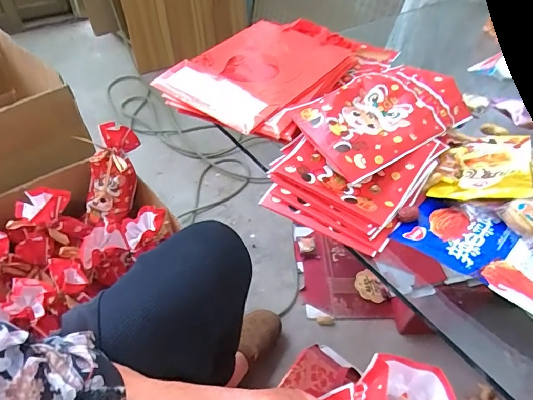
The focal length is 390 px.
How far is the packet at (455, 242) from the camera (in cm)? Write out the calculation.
Opposite edges: (418, 209), (508, 255)
Real size ≈ 10.9 cm
Size in the image = √((508 - 418)² + (255 - 209)²) = 101 px
Depth = focal length × real size / size in the image = 390 × 10.9 / 101 = 42.1 cm
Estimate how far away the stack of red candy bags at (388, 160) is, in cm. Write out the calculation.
Opposite edges: (421, 68), (314, 229)
Real size ≈ 24.9 cm
Size in the image = √((421 - 314)² + (229 - 68)²) = 193 px
Depth = focal length × real size / size in the image = 390 × 24.9 / 193 = 50.3 cm
